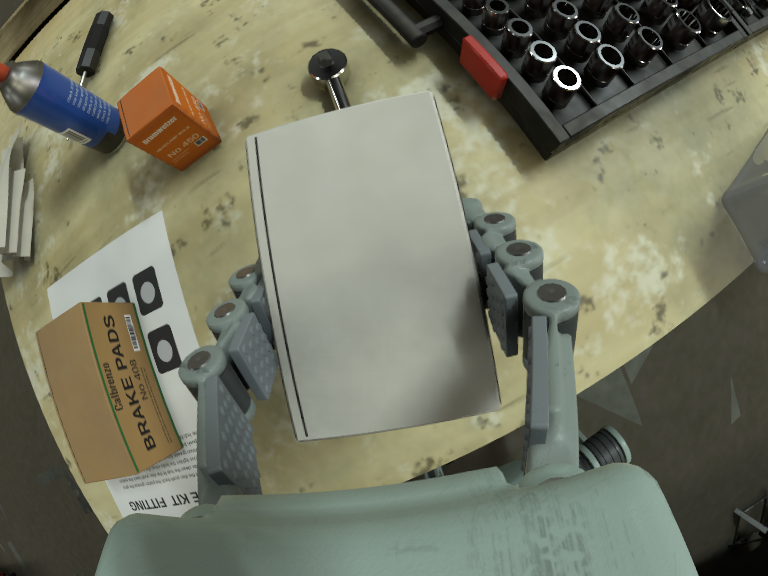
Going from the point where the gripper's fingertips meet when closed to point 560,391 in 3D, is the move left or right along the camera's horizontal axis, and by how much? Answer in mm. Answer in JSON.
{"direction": "right", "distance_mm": 38}

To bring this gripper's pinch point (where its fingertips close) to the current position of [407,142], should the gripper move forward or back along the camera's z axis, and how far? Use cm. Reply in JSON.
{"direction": "back", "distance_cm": 2.9}

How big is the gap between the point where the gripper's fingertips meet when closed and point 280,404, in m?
0.208

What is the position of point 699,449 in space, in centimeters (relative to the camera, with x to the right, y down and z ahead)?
(119.5, 61.2, 101.6)

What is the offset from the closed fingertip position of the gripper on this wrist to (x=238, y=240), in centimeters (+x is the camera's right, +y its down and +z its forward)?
(-12.2, -3.0, 16.6)

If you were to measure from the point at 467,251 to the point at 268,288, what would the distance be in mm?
65

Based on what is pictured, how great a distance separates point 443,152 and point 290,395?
0.094 meters

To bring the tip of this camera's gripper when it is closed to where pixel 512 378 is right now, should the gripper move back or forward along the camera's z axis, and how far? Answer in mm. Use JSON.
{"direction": "forward", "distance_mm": 139}

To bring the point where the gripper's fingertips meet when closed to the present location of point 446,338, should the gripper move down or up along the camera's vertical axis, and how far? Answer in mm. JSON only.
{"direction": "down", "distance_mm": 26}

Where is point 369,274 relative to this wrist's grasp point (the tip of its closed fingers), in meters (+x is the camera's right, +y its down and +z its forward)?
(0.000, 0.007, -0.030)

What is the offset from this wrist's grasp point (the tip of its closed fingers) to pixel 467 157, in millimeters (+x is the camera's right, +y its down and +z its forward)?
(73, -97, 150)

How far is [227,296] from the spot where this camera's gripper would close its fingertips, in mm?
212

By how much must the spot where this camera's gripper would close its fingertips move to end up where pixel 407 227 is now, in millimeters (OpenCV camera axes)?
(12, -8, -30)

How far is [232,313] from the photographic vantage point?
0.377 feet

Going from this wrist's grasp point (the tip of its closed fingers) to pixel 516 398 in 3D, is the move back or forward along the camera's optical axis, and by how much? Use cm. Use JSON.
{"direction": "forward", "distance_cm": 13.8}

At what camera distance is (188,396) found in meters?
0.315

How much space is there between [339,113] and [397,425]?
0.348 ft

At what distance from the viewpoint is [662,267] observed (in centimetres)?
27.8

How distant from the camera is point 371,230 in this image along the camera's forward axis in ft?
0.394

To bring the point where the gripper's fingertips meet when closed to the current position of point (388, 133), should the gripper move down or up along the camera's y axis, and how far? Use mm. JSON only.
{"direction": "up", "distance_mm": 40}
